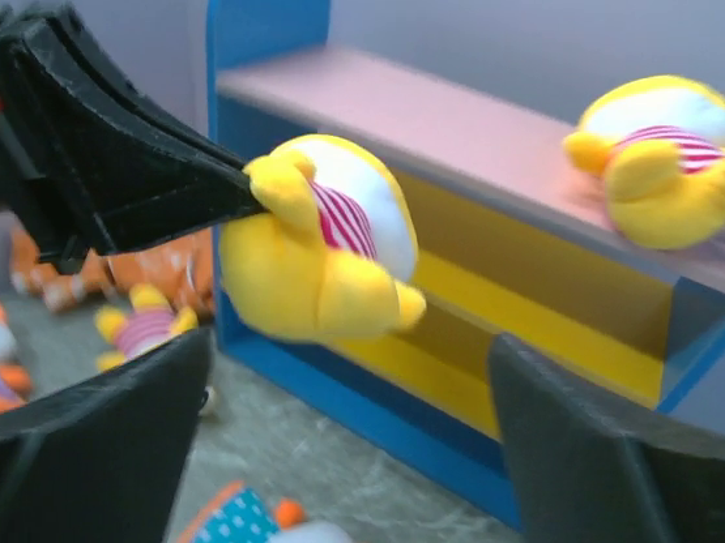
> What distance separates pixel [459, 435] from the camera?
68.9 cm
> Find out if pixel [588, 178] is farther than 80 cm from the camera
Nope
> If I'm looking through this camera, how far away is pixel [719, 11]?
50.0 cm
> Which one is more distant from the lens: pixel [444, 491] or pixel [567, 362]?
Pixel [444, 491]
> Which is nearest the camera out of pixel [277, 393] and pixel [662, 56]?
Pixel [662, 56]
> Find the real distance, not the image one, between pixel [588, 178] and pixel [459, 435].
39.5 cm
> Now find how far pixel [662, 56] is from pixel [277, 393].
61.5 cm
